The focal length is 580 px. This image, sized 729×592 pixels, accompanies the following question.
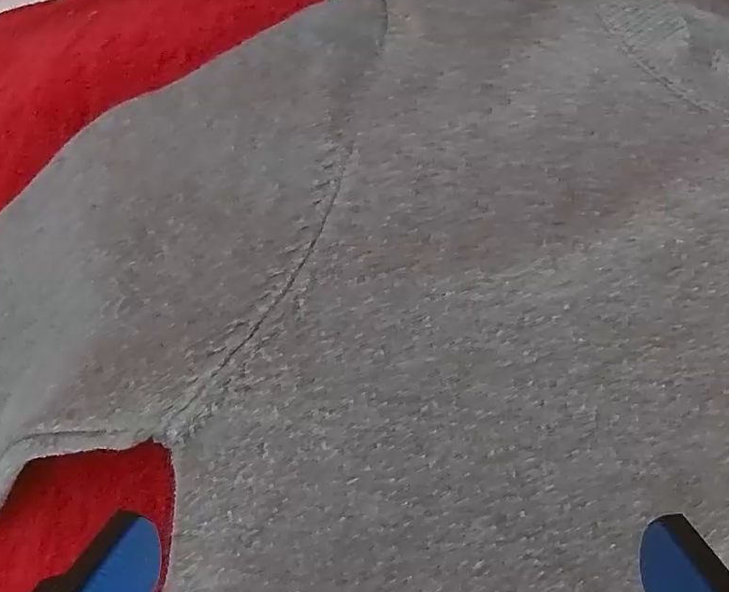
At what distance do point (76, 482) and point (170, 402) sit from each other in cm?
6.3

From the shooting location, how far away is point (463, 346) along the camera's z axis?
0.16 m

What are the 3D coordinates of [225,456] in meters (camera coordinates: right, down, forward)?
(-0.042, 0.047, 0.163)

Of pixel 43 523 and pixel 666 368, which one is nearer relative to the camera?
pixel 666 368

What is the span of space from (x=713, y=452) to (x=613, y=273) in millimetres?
63

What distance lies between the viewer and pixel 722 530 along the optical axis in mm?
135

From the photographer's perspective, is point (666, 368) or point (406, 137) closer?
point (666, 368)

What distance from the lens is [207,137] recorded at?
8.05 inches

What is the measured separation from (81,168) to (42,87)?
0.225 feet

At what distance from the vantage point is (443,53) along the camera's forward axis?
0.20 m

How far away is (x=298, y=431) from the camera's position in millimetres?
163

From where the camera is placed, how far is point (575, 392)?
15.6 centimetres

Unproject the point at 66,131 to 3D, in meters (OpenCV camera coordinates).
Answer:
(-0.135, -0.077, 0.232)

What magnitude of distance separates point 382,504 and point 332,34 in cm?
17.2

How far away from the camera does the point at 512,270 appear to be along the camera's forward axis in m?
0.17

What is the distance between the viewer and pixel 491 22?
19.8 cm

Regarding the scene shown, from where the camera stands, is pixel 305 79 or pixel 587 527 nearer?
pixel 587 527
